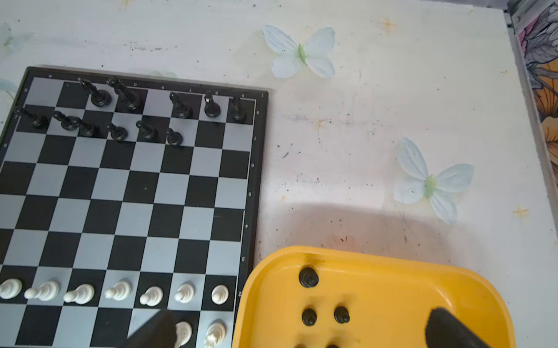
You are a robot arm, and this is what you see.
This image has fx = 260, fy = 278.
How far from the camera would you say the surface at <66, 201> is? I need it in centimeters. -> Looks like 29.2 centimeters.
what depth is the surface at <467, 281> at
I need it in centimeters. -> About 23.6 centimeters.
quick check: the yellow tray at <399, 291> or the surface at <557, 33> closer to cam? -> I'd say the yellow tray at <399, 291>.
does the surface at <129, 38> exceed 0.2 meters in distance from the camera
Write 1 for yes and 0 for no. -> 1
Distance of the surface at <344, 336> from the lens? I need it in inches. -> Looks like 10.5 inches.
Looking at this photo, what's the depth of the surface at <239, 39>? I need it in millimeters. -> It's 372 millimeters away.
